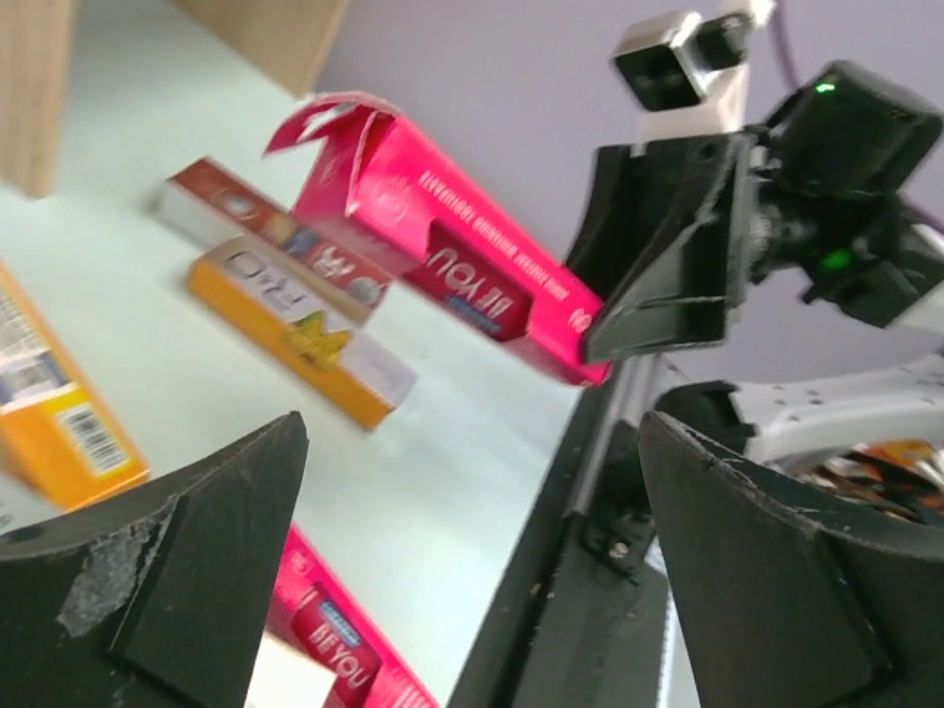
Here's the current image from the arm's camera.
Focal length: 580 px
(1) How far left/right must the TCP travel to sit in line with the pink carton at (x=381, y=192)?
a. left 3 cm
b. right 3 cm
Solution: a
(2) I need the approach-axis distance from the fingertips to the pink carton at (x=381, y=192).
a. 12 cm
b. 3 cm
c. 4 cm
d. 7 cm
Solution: d
